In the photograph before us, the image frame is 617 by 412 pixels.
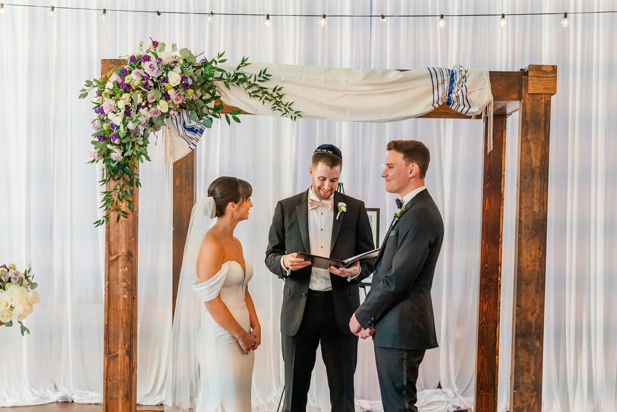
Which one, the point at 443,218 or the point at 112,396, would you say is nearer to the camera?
the point at 112,396

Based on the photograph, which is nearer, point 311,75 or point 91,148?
point 311,75

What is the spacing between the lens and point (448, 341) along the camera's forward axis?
4478 millimetres

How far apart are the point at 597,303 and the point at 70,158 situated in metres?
4.41

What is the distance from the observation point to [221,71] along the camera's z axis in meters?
2.88

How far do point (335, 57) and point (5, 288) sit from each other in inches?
119

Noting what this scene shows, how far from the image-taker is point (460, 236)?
450 cm

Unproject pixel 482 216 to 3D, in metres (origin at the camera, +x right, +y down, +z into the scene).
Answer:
(1.18, 0.07, 3.71)

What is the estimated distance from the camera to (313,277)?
3.26 meters

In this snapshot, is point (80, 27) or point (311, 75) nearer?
point (311, 75)

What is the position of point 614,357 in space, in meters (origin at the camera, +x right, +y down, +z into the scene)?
(2.44, 1.21, 4.39)

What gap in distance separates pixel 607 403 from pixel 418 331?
8.61ft

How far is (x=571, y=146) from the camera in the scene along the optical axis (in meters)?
4.43

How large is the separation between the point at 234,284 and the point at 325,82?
3.95 ft

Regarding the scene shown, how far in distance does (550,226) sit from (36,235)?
4180 mm

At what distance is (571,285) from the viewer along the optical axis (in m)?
4.41

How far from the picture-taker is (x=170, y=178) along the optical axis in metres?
3.05

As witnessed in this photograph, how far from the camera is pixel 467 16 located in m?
4.49

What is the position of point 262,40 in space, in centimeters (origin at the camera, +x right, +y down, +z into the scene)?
(-38, -135, 450)

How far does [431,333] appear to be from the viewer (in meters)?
2.82

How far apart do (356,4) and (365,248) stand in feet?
7.37
